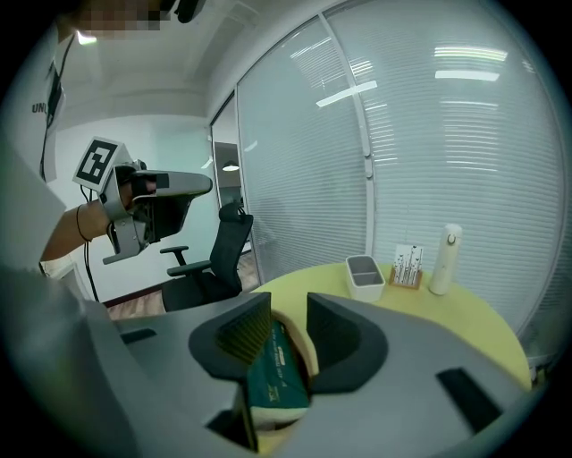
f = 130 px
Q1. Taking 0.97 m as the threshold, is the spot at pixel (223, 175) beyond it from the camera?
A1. yep

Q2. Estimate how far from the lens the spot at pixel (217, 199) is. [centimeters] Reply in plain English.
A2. In this image, the depth of the spot at pixel (217, 199) is roughly 176.9 cm.

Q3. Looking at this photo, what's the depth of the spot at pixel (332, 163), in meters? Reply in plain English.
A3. The distance from the camera to the spot at pixel (332, 163) is 0.629 m.

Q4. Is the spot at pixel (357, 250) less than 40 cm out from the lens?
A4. nope

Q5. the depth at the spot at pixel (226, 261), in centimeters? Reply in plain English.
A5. The distance from the camera to the spot at pixel (226, 261) is 95.3 cm.

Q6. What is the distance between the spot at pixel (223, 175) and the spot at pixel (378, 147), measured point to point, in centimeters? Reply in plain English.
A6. Between the spot at pixel (223, 175) and the spot at pixel (378, 147), the distance is 251.1 cm.

